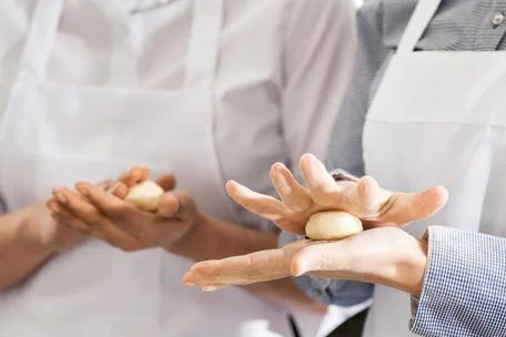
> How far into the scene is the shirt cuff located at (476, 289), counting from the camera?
That's 789mm.
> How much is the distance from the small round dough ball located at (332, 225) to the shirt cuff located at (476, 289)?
Straight line: 127mm.
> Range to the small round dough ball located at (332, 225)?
745mm or so.
